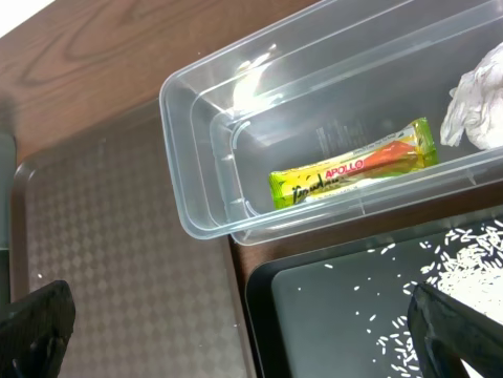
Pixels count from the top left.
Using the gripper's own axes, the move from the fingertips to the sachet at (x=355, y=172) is 98 millimeters to the right, 35 millimeters down and 192 millimeters forward.
